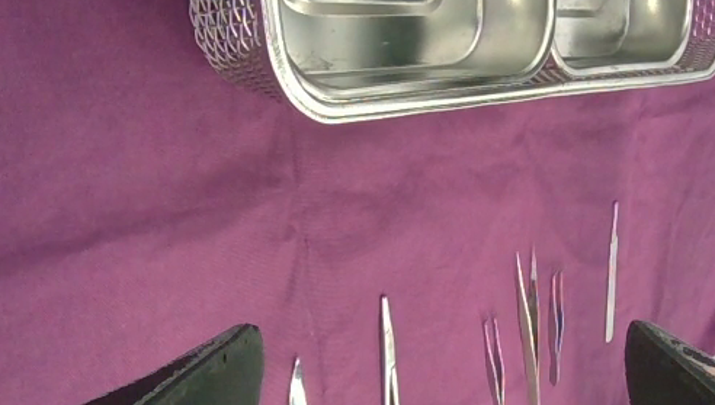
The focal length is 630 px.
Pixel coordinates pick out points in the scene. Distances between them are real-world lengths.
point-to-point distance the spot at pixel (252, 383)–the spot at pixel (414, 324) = 22.4 cm
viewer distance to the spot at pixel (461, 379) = 39.1 cm
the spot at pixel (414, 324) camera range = 35.6 cm
